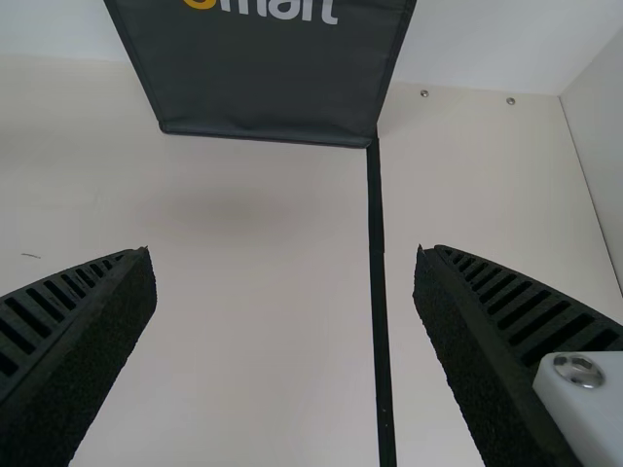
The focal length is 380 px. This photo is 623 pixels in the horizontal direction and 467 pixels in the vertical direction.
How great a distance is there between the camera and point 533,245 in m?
0.49

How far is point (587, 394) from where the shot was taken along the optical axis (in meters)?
0.06

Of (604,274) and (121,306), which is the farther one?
(604,274)

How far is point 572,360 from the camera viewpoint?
0.206 ft

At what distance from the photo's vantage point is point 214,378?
39.9 centimetres

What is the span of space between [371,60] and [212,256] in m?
0.29

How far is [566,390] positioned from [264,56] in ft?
1.40

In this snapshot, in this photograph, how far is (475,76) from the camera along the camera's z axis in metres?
0.59

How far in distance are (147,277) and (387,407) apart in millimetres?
358

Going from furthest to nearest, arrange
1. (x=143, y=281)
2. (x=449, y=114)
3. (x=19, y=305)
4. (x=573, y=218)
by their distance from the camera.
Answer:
(x=449, y=114)
(x=573, y=218)
(x=143, y=281)
(x=19, y=305)

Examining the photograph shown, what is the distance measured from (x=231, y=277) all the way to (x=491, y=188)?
0.37 metres

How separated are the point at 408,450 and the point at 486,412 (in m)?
0.37

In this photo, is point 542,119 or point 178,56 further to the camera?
point 542,119

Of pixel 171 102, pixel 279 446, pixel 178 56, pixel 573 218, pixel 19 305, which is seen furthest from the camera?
pixel 573 218

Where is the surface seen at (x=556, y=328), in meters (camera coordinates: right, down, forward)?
(0.048, 0.019, 0.074)

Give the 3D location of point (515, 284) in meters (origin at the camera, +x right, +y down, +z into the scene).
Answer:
(0.046, 0.012, 0.087)

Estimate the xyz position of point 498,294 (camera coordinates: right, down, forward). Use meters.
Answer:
(0.043, 0.014, 0.087)

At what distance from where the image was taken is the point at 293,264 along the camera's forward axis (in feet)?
1.51

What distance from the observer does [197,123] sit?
514mm

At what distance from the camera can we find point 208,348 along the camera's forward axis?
411mm

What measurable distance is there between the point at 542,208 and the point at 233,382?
45.9 centimetres

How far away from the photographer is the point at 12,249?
442mm
